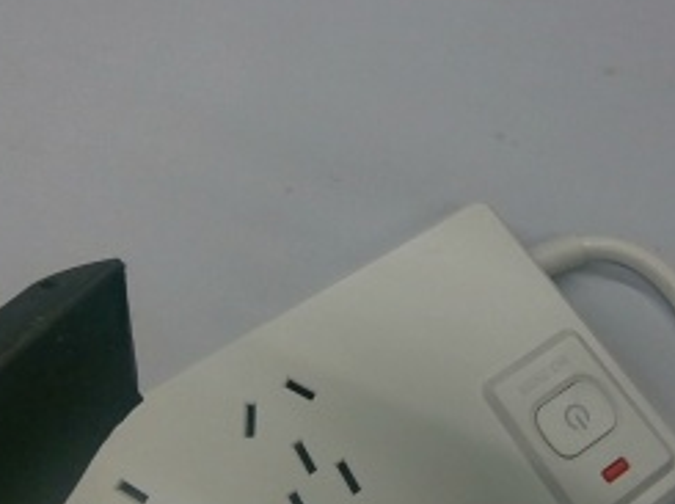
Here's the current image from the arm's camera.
How long is the power button at its longest point (cm)? Round it.
Answer: 2 cm.
Before I pick it up, is the power button wider than 3 cm?
Answer: No.
Estimate the distance from the camera to the power strip. Measure in cm. Round it.
Answer: 14 cm.
How far does the camera sit from the power button (cm)? Round it.
Answer: 14 cm.
